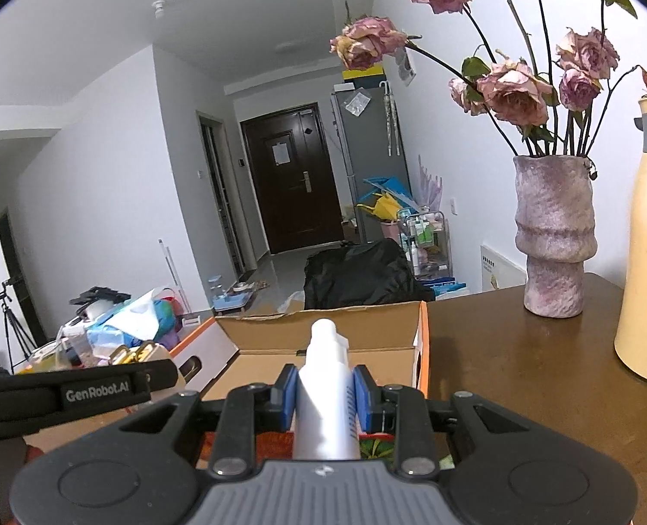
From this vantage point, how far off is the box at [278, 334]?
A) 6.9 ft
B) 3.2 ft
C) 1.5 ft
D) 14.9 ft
C
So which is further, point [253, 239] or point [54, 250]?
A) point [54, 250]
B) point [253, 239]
B
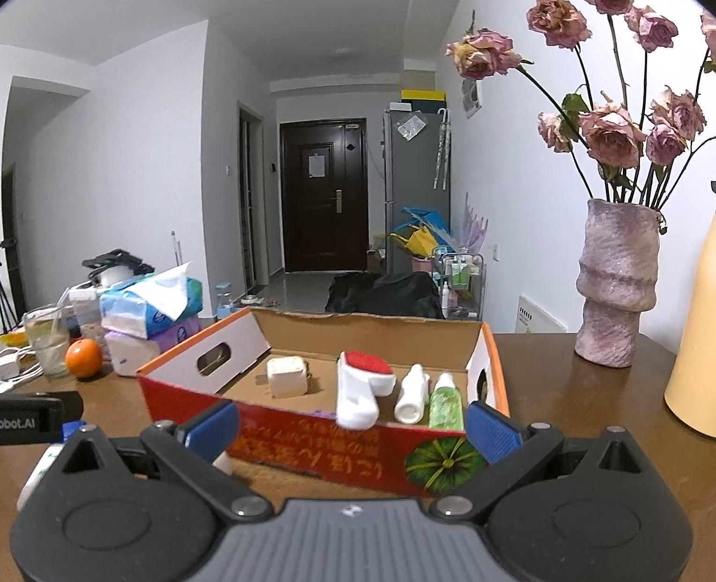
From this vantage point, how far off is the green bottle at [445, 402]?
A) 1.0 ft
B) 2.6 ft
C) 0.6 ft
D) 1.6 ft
A
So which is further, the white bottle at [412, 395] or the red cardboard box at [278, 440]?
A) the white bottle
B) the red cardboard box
A
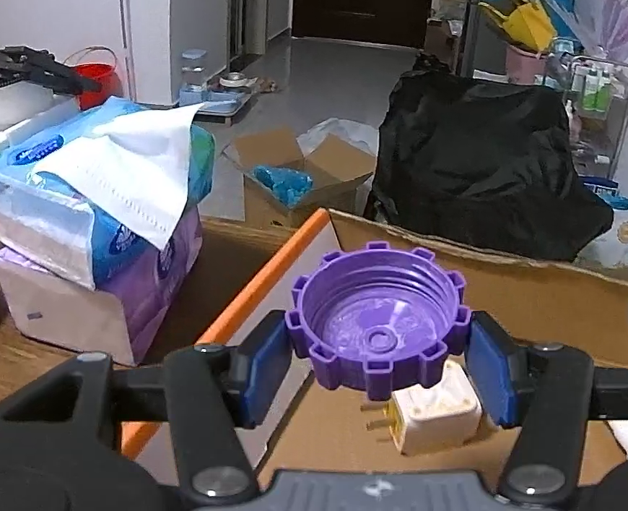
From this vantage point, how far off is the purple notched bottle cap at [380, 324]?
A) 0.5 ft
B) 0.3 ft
A
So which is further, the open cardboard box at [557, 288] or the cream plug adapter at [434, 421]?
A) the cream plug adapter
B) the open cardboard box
B
